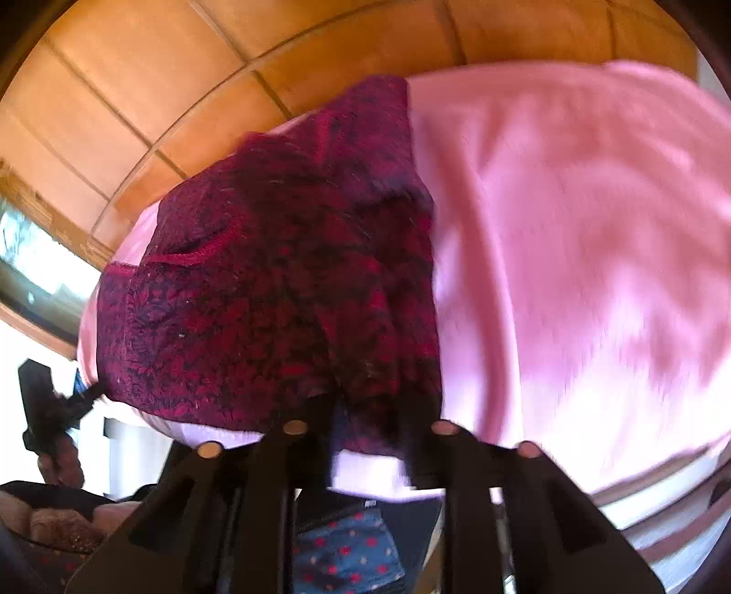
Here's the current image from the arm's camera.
<question>Out of the surface at <541, 505> and the surface at <392, 183>, which is closer in?</question>
<answer>The surface at <541, 505> is nearer.</answer>
<question>I need to know: is the surface at <320, 448> over 7 inches from the camera?</question>
<answer>No</answer>
<question>how far apart the surface at <286, 93> and the surface at <193, 167>
(Unit: inches)</question>
<answer>Straight line: 13.2 inches.</answer>
<question>What is the depth value of the surface at <193, 167>, in inches?</question>
<answer>Roughly 22.7 inches.</answer>
<question>How far into the scene is the surface at <431, 471>, counting from the camera, in inches?</question>
<answer>Estimated at 2.7 inches.</answer>
<question>Distance to the surface at <286, 93> exceeds distance to the surface at <288, 426> by how much, in inches?</question>
<answer>Estimated 14.1 inches.</answer>
